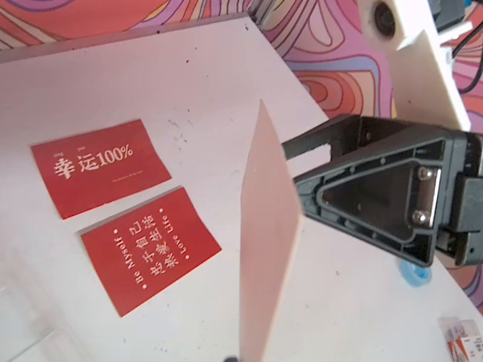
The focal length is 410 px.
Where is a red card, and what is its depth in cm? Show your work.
Pixel: (146, 248)
Endpoints: (99, 277), (198, 217)
Span in the image = √((198 − 99)² + (277 − 217)²) = 116 px
Physical span ≈ 13.8 cm
Depth = focal length × physical span ÷ span in the image = 410 × 13.8 ÷ 116 = 48.8 cm
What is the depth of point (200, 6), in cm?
75.6
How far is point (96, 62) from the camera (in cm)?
58.6
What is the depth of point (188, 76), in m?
0.66
